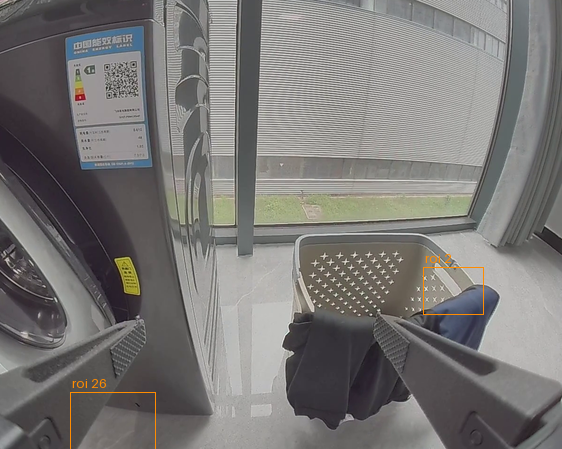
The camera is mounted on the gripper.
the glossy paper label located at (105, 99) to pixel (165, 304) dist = 0.222 metres
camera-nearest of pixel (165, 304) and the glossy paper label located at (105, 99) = The glossy paper label located at (105, 99)
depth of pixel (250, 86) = 0.695 metres
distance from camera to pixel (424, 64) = 0.896 metres
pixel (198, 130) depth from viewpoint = 0.331 metres
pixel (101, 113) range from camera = 0.145 metres
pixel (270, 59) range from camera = 0.791 metres
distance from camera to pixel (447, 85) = 0.968 metres
